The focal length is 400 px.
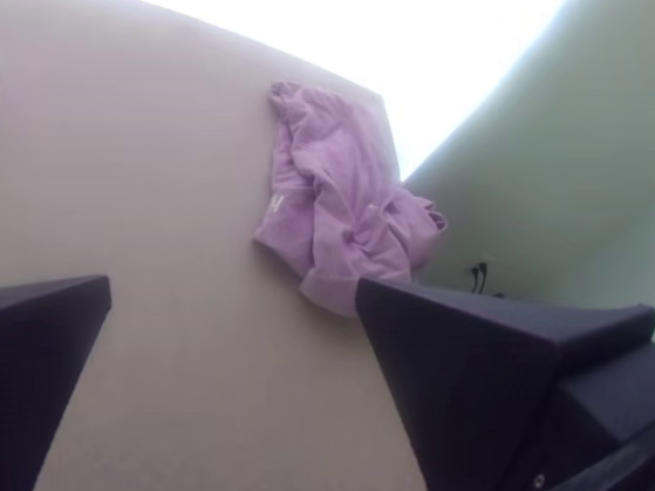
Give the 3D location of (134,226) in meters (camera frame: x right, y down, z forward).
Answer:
(-0.149, -0.012, 0.286)

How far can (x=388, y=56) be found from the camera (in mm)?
741

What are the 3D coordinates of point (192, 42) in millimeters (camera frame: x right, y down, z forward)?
(-162, -253, 436)

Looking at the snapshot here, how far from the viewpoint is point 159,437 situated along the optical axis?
227mm

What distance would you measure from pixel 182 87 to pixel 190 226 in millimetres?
176

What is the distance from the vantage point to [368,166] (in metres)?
0.42

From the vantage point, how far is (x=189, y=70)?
0.41m

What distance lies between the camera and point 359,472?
288mm

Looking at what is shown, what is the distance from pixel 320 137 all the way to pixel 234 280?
19.8cm

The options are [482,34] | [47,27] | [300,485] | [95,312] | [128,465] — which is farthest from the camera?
[482,34]

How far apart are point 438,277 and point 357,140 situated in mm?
1122

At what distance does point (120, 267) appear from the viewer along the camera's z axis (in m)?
0.27

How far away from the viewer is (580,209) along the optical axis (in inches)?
45.22

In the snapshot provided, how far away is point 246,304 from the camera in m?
0.31

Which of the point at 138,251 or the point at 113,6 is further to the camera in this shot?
the point at 113,6

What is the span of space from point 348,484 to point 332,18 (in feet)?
2.37

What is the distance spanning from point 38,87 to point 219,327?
11.23 inches

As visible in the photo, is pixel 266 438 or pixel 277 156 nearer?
pixel 266 438

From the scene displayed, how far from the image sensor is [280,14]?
660 millimetres

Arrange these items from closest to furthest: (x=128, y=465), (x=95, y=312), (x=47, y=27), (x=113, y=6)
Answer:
(x=95, y=312)
(x=128, y=465)
(x=47, y=27)
(x=113, y=6)

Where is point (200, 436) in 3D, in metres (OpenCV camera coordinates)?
(-0.077, 0.133, 0.242)

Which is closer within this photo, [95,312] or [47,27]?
[95,312]

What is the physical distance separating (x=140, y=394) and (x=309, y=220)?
0.20m
